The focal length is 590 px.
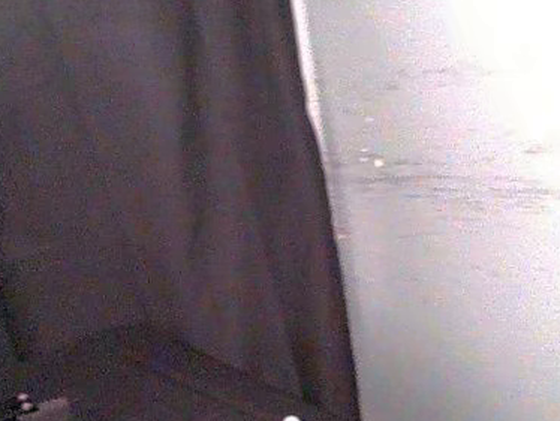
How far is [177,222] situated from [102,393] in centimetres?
28.6

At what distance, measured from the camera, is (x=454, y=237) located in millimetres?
760

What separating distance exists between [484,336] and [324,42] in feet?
1.479

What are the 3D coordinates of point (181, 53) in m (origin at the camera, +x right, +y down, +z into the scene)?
(-0.134, -0.212, 0.815)

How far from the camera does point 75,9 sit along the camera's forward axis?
0.758 meters

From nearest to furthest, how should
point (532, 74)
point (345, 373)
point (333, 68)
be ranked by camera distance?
point (532, 74)
point (333, 68)
point (345, 373)

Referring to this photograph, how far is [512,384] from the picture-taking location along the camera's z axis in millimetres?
748

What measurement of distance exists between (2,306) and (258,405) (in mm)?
399

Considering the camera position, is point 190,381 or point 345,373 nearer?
point 190,381

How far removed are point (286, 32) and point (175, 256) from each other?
35.7 cm

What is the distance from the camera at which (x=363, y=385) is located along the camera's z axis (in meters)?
0.960

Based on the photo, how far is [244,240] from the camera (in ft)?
2.916

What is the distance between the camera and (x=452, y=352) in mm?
807

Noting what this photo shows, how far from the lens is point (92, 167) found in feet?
2.637

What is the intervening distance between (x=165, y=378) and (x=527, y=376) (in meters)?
0.446

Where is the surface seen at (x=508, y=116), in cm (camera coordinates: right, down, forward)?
(25.0, -10.2, 66.9)

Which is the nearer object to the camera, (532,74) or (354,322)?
(532,74)

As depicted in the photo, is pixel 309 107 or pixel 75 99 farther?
pixel 309 107

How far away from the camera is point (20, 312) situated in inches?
30.76

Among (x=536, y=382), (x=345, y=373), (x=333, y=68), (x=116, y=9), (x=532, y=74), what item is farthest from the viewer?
(x=345, y=373)

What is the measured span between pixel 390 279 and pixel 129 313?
389mm

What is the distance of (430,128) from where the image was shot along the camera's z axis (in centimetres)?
74.9

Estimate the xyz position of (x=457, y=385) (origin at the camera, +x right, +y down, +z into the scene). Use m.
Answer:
(0.247, 0.245, 0.815)
